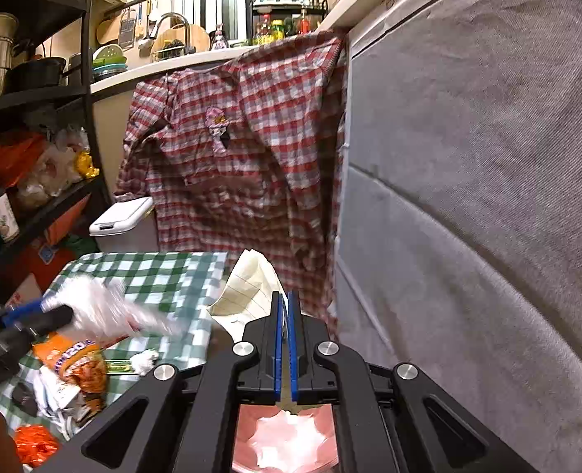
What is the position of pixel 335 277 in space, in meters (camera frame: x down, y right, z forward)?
(0.086, 0.094, 0.523)

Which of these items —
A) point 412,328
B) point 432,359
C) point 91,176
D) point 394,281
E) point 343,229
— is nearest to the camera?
point 432,359

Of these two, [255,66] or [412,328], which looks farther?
[255,66]

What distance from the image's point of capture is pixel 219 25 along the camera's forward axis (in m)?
1.025

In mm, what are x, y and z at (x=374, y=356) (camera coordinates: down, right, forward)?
(176, 124, 332)

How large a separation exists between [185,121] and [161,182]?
0.807 feet

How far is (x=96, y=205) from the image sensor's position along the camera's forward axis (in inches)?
31.42

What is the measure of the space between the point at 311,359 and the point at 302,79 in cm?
51.7

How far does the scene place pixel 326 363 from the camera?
7.2 centimetres

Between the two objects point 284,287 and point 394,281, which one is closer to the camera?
point 394,281

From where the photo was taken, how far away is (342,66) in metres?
0.401

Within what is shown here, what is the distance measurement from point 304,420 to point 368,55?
28.76 inches

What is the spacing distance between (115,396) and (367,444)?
39.1cm

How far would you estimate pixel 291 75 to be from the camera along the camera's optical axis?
1.500 feet

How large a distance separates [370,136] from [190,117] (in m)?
0.603

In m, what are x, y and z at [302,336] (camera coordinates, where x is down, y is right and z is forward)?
(0.036, 0.004, 0.086)

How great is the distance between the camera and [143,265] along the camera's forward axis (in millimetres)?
525

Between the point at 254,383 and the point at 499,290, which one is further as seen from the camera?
the point at 499,290

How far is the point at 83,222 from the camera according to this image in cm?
76.2

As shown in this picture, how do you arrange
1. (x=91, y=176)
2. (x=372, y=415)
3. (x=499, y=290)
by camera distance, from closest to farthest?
(x=372, y=415)
(x=499, y=290)
(x=91, y=176)

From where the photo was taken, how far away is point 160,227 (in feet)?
2.814

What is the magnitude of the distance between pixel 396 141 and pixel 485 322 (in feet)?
0.687

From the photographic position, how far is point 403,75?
0.689 ft
